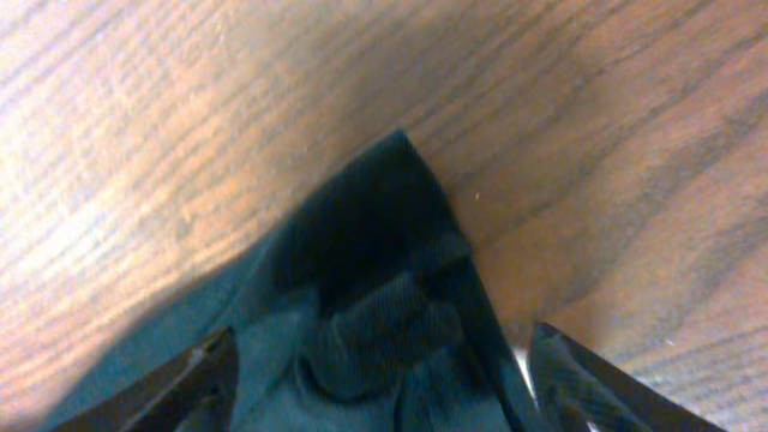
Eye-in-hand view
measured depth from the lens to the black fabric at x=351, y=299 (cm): 12.1
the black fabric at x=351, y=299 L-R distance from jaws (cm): left 0.9
